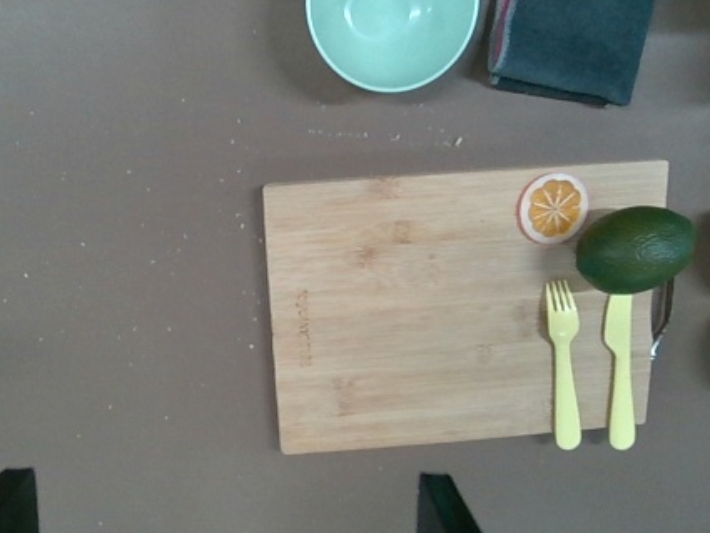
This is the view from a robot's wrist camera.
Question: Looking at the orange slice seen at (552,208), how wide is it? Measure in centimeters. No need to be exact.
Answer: Best guess: 6 centimeters.

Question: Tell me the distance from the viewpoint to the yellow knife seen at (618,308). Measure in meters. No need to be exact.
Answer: Estimated at 0.54 meters.

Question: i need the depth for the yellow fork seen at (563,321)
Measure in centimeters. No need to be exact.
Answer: Maybe 53 centimeters.

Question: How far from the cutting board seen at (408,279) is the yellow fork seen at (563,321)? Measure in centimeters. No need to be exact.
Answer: ~13 centimeters

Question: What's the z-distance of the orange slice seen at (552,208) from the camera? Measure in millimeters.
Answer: Approximately 515 millimeters.

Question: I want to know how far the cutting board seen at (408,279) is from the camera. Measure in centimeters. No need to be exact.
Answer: Looks like 53 centimeters.

